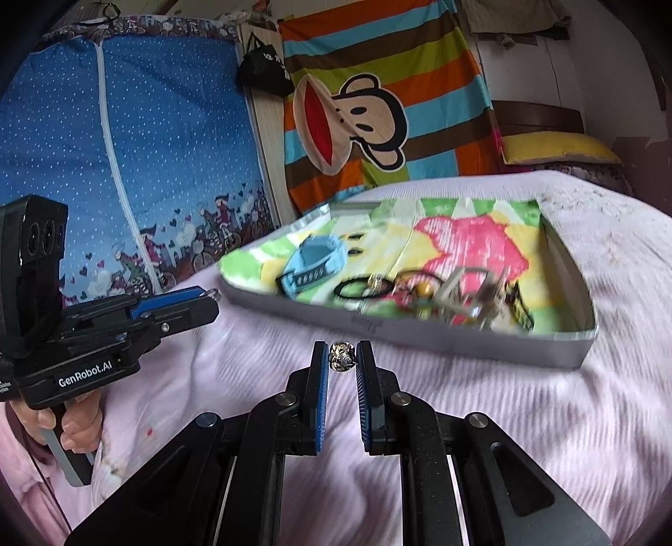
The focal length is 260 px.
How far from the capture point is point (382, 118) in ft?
4.19

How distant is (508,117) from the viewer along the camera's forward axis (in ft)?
3.42

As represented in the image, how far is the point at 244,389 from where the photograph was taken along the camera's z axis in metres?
0.17

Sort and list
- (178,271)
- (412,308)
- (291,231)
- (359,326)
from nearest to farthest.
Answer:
(359,326)
(412,308)
(291,231)
(178,271)

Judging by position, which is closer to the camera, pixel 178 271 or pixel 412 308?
pixel 412 308

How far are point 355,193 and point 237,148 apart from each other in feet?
2.07

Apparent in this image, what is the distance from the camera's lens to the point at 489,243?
26.7cm

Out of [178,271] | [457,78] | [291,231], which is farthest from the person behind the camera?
[457,78]

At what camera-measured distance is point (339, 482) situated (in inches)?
3.91

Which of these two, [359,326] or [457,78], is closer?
[359,326]

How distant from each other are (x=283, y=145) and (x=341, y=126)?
0.36 metres

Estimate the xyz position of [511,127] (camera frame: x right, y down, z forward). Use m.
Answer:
(1.030, -0.922, 1.061)

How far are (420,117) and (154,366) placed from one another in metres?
1.59

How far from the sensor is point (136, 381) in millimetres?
164

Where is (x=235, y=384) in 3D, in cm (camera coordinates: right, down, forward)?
(-7.7, 7.6, 17.3)

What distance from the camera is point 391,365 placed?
0.17m

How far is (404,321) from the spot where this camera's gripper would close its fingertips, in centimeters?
5.1

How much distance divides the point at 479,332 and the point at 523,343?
0.101 ft

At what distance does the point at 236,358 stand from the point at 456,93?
1.60 m

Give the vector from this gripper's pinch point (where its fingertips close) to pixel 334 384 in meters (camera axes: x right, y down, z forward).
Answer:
(-0.003, 0.035, 0.045)

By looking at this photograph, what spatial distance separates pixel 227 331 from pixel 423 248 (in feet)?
0.78

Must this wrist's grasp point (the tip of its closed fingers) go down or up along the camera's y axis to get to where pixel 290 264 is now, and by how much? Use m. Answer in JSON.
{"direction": "up", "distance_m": 0.056}

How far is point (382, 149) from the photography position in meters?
1.29

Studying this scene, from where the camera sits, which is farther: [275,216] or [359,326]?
[275,216]

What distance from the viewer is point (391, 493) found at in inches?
3.48

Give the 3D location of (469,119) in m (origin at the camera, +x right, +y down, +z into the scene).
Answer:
(0.714, -0.889, 1.052)

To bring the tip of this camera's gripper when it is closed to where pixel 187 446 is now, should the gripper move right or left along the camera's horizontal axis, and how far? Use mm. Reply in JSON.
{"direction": "left", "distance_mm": 44}
